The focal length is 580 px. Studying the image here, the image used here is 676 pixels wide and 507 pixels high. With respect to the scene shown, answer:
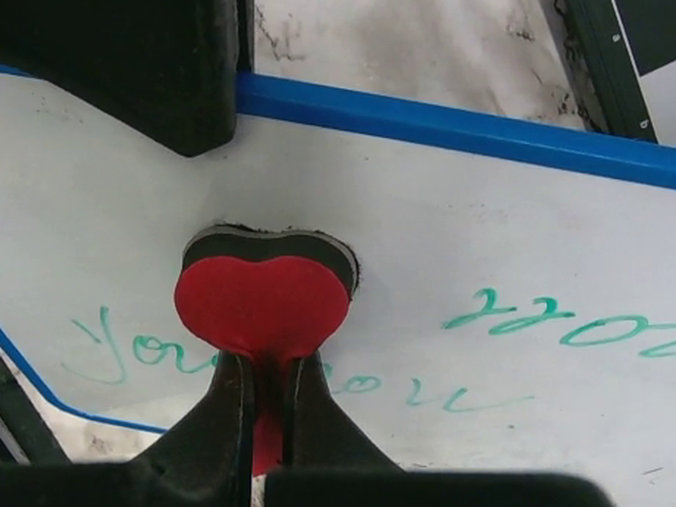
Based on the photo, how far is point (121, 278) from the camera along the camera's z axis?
13.9 cm

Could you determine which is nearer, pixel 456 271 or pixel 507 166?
pixel 507 166

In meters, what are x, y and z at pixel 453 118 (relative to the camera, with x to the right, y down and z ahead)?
(0.019, -0.022, 0.097)

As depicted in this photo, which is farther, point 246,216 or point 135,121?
point 246,216

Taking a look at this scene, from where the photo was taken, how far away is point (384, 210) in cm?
11.3

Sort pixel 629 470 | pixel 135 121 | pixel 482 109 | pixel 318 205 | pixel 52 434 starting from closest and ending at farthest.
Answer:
1. pixel 135 121
2. pixel 318 205
3. pixel 629 470
4. pixel 482 109
5. pixel 52 434

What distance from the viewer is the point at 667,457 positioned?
0.658 ft

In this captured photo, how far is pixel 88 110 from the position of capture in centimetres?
9.9

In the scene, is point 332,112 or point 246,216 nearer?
point 332,112

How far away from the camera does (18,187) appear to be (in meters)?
0.12

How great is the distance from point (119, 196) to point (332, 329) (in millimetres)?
51

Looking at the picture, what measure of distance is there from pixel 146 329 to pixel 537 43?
0.20 metres

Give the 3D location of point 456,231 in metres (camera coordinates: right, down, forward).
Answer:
(0.023, -0.004, 0.116)

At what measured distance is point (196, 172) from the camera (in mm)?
107

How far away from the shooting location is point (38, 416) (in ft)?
0.94

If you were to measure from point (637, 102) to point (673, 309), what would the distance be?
0.442ft

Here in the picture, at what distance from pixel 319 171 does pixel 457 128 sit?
0.083ft

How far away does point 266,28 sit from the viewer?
24.7cm

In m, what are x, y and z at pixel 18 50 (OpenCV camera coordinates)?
(-0.044, -0.028, 0.077)

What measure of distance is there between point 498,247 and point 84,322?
0.380 ft

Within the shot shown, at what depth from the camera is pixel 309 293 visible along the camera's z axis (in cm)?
11.5

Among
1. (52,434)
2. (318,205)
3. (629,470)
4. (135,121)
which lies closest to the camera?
(135,121)

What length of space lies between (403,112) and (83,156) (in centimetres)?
5.9
